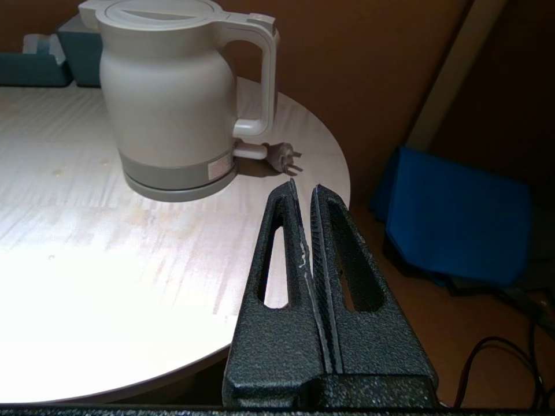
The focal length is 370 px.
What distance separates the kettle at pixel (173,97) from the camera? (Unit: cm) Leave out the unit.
34.2
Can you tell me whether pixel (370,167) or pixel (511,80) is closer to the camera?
pixel (511,80)
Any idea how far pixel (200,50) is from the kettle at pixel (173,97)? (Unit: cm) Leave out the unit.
4.9
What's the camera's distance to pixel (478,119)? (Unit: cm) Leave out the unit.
75.3
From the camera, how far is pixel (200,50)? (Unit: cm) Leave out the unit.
32.9
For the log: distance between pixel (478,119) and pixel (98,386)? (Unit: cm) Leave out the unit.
78.7
